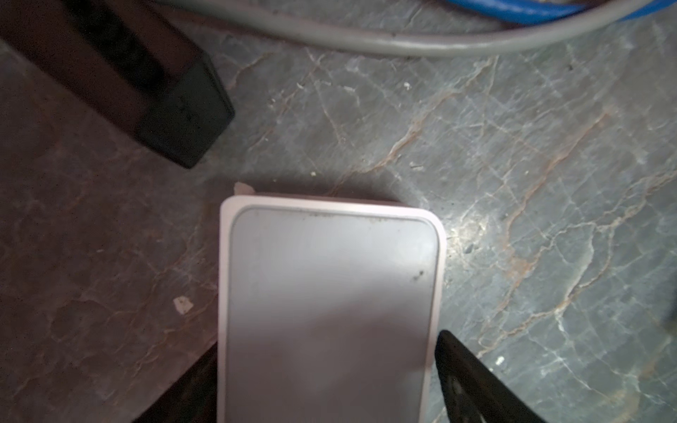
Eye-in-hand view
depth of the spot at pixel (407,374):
3.2 inches
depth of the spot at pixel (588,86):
3.7 inches
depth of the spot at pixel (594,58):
3.6 inches
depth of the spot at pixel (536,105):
3.7 inches
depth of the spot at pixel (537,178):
3.8 inches
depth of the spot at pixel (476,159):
3.7 inches
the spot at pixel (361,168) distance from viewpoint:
3.6 inches
